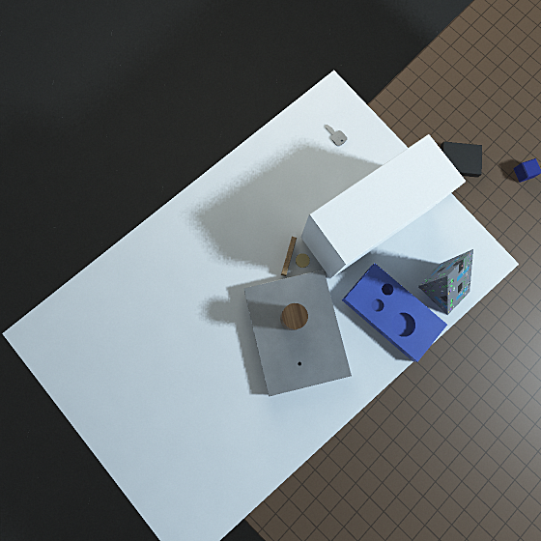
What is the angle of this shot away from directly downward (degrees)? 9
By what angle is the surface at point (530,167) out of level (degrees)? 1
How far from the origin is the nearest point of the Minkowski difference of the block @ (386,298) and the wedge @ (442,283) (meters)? 0.017
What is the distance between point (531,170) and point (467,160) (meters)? 0.097
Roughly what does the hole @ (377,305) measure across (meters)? 0.019
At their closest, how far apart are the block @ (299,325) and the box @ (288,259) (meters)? 0.005
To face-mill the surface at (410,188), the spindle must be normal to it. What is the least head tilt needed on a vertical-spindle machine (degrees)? 0
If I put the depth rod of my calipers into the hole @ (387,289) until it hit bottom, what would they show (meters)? 0.021
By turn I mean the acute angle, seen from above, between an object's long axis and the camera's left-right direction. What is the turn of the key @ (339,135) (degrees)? 49
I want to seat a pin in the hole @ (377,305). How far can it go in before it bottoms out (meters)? 0.005
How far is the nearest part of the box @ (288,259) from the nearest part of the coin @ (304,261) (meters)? 0.007
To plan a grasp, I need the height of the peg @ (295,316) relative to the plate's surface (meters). 0.062
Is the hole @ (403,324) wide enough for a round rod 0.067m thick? no
